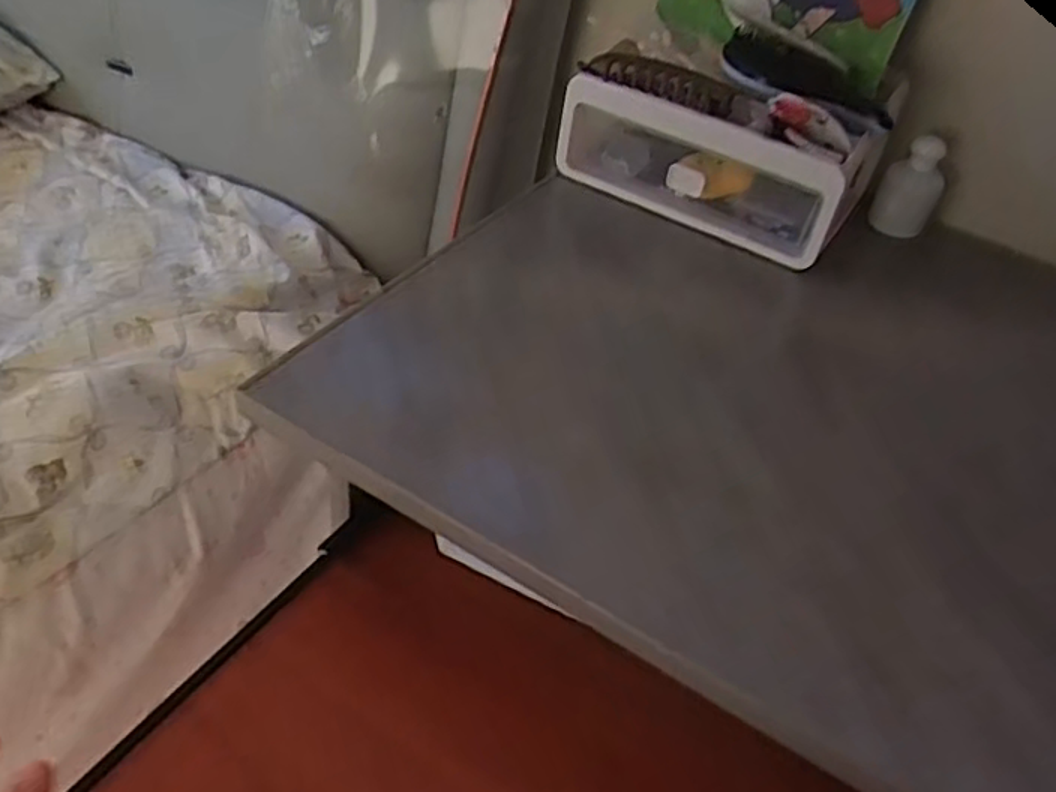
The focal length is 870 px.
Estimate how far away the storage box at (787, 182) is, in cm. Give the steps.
Edges: (557, 138), (860, 198)
Actual size ≈ 27.0 cm
Size in the image = sqrt((860 - 557)^2 + (198 - 138)^2) = 309 px
Depth = focal length * actual size / size in the image = 870 * 27.0 / 309 = 76.0 cm
